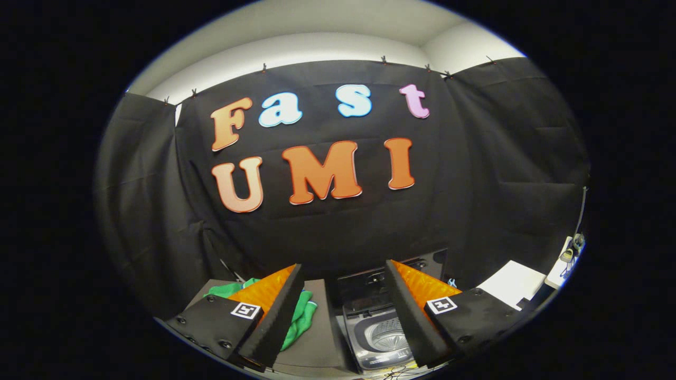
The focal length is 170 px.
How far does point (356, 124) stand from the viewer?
2.777 ft

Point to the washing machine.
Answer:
[383,332]

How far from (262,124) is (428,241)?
1.294 metres

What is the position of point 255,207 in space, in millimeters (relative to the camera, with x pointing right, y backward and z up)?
(-472, -858, -65)

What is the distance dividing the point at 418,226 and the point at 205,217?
4.359 ft

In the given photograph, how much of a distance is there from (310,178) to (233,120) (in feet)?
2.018

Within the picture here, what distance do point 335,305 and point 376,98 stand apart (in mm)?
1132

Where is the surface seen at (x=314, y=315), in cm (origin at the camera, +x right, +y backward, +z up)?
(-6.0, -28.7, -29.4)

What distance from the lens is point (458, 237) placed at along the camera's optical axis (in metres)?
1.021

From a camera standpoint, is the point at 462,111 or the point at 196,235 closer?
the point at 196,235

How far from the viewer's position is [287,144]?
0.821 m

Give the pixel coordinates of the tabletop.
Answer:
[317, 338]

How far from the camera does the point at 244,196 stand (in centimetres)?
84.0

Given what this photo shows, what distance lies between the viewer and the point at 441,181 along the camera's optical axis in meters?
0.957

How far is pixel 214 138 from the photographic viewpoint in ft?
2.443

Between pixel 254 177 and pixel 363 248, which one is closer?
pixel 254 177

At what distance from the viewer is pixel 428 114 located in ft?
2.900

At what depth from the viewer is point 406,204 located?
95.6 cm

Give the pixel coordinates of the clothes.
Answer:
(301, 319)
